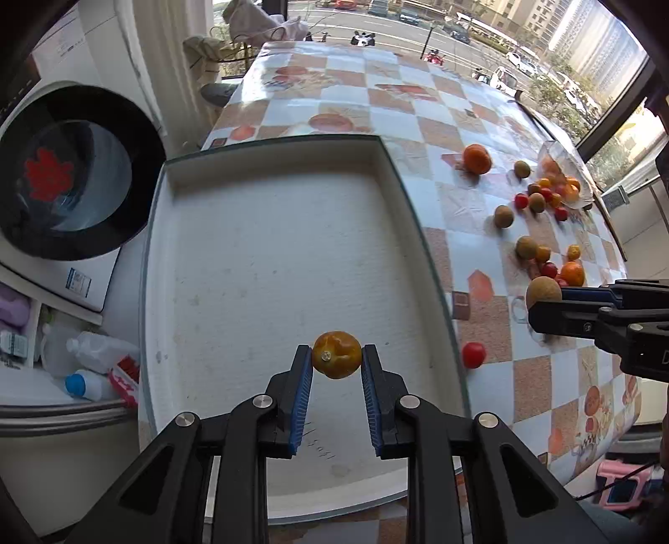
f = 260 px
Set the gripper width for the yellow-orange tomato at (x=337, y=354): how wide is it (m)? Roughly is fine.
Something like 0.02 metres.
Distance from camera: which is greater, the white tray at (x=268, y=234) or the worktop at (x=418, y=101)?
That would be the worktop.
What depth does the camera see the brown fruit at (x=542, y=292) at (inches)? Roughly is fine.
Its depth is about 4 inches.
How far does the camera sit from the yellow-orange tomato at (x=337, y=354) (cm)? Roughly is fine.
It's roughly 11 centimetres from the lens.
